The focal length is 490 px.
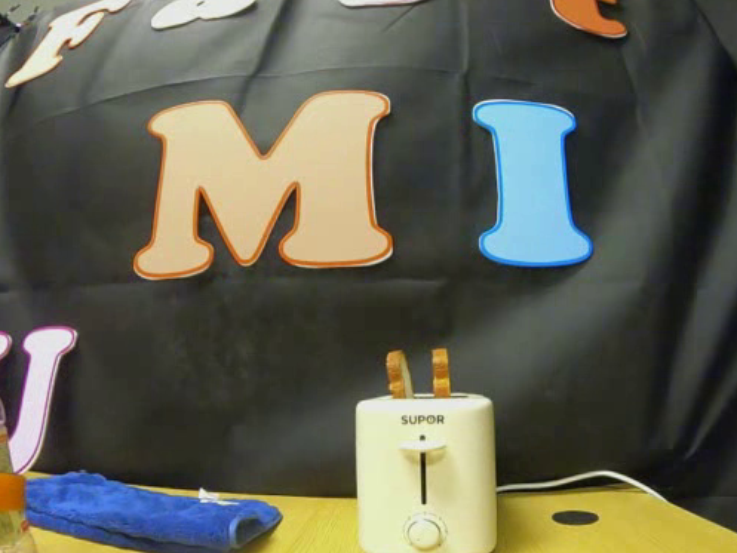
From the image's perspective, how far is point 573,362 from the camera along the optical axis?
0.647 meters

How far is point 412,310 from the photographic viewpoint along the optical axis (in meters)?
0.701

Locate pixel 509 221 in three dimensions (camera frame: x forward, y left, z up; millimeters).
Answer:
(719, -214, 103)

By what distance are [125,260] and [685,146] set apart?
3.278 feet

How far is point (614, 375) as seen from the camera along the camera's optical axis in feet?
2.085

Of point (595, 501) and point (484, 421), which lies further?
point (595, 501)

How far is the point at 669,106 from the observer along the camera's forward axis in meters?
0.757

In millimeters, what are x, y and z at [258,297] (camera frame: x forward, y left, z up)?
(715, 167, -31)

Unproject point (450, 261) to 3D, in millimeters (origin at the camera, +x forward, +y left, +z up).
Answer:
(711, -121, 27)

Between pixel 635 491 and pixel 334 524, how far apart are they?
456mm

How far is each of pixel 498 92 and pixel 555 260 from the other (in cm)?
36.4

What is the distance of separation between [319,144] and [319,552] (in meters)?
0.660

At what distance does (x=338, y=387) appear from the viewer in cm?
68.7

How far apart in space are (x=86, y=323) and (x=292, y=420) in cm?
41.5

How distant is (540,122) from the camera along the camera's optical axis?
2.502 feet

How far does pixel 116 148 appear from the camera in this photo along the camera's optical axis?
2.577ft

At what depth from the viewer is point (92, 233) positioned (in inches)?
29.77

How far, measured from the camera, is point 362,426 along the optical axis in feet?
1.398

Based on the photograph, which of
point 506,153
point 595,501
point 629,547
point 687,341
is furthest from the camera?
point 506,153

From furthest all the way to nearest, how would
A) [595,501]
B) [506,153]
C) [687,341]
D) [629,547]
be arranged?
[506,153] → [687,341] → [595,501] → [629,547]

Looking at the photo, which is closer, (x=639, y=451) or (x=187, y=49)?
(x=639, y=451)

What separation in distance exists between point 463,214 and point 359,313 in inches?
9.27
